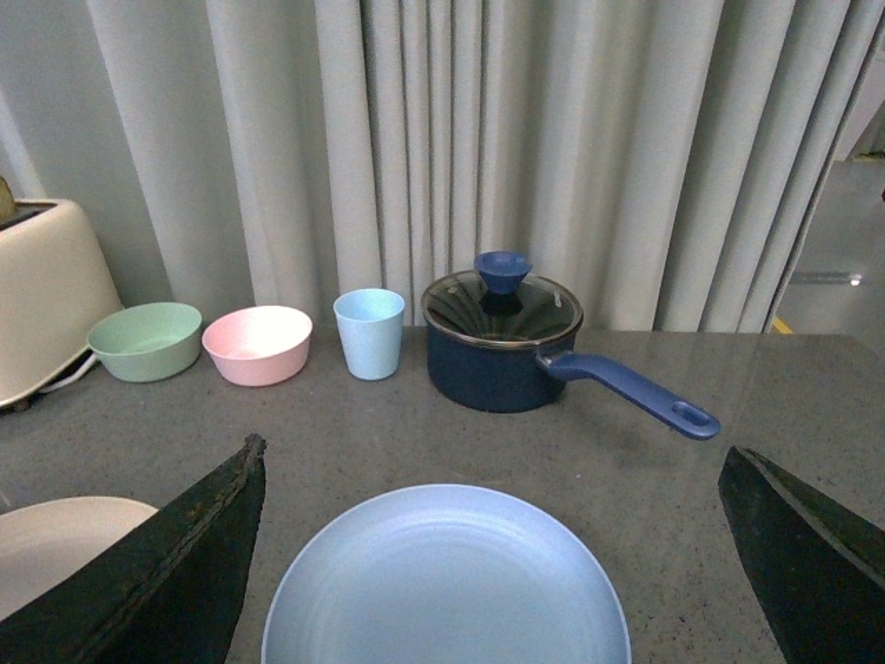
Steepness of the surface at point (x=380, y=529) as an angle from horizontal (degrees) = 37
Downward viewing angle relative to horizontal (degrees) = 29
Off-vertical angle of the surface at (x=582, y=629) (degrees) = 69
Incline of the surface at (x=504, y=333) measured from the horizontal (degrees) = 1
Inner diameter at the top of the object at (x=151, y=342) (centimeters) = 10.8
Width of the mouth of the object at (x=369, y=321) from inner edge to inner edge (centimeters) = 7.1
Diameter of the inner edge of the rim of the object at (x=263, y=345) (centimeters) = 11.1
